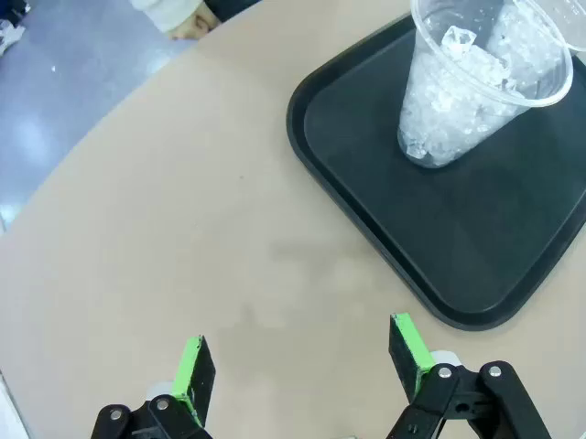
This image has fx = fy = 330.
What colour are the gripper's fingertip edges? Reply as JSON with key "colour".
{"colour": "green"}
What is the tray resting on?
The tray is resting on a beige table.
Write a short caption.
A robot's two-fingered gripper hovers over a table with a clear cup of ice on a dark tray.
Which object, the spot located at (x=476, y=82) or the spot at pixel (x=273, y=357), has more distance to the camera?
The spot at pixel (x=273, y=357)
